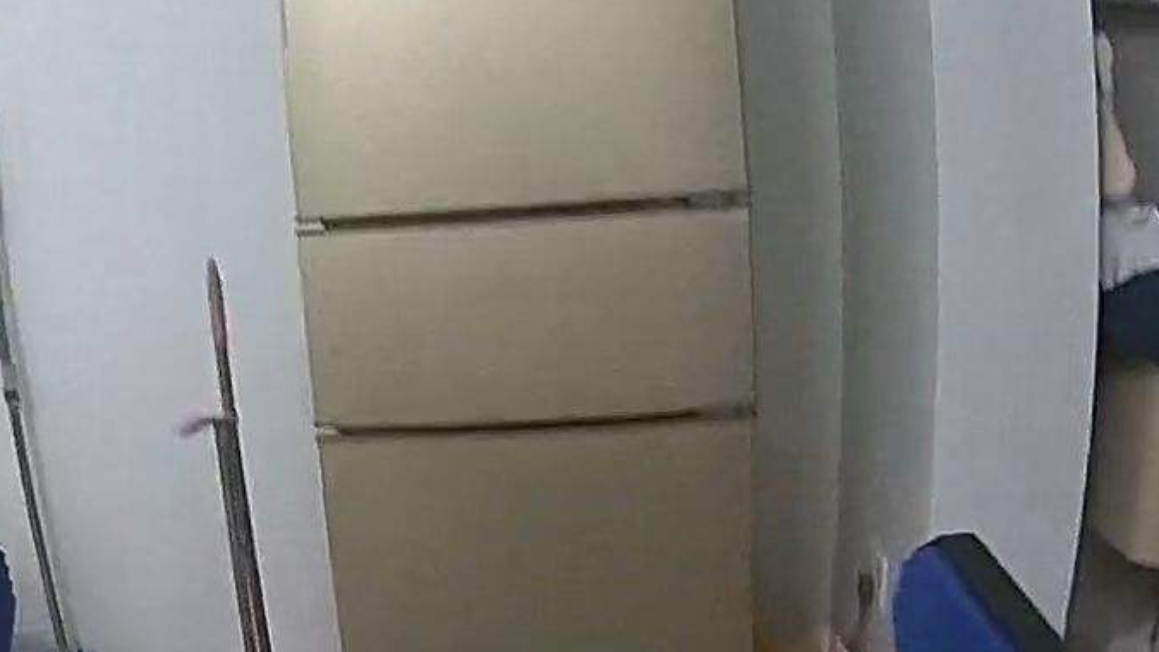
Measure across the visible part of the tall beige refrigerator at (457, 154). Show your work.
Physical size ≈ 51.3 cm
Opposite edges: (294, 165), (741, 135)
Size in the image = √((741 − 294)² + (165 − 135)²) = 448 px
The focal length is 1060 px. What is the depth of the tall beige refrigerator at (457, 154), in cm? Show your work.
Depth = focal length × physical size / size in the image = 1060 × 51.3 / 448 = 121.4 cm
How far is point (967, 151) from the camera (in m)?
1.204
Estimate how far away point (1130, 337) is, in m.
1.193
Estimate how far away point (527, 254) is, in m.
1.196
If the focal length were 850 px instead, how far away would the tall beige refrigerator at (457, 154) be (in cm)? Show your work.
Depth = focal length × physical size / size in the image = 850 × 51.3 / 448 = 97.3 cm
